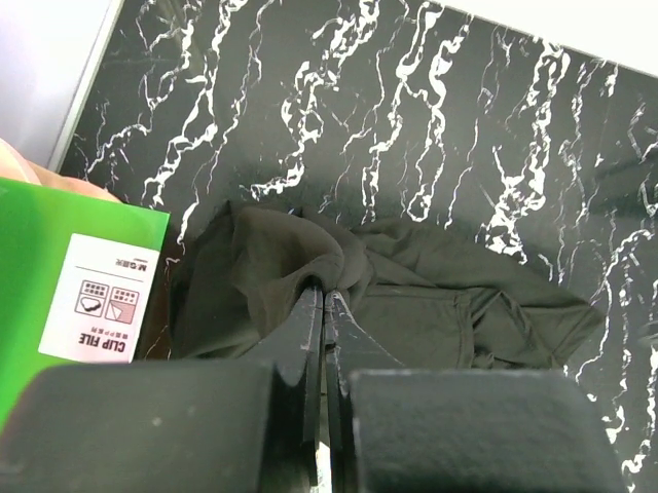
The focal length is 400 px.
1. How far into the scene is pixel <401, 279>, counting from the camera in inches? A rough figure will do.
17 inches from the camera.
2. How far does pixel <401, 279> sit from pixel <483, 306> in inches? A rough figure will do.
Straight line: 4 inches.
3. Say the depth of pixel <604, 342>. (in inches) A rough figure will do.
Roughly 18 inches.
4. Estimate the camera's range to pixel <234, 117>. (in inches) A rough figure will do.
Its depth is about 18 inches.
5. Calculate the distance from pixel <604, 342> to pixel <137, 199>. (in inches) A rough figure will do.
Approximately 22 inches.
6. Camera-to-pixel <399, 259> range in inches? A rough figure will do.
Estimated at 17 inches.
